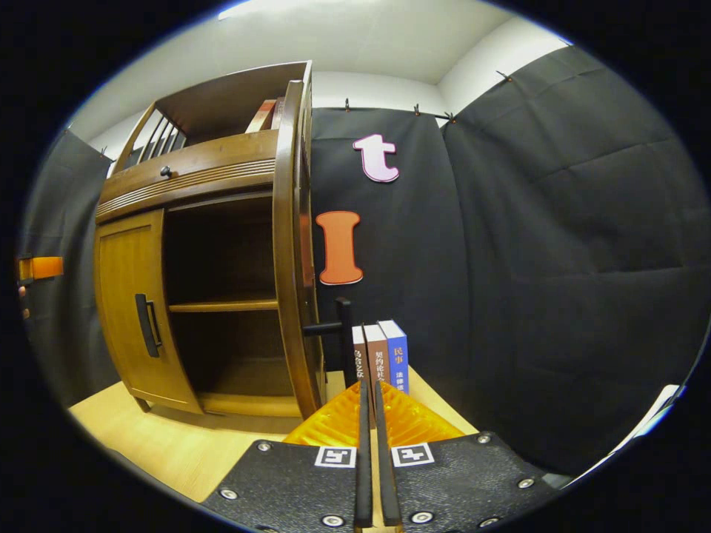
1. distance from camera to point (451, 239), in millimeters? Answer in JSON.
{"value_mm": 1002}
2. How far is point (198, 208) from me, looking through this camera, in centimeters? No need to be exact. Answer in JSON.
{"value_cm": 41}
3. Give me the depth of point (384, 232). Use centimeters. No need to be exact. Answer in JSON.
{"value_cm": 101}
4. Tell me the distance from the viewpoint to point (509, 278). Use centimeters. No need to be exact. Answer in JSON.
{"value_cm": 77}
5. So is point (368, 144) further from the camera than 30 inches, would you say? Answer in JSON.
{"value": true}
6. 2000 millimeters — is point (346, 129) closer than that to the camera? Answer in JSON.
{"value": true}
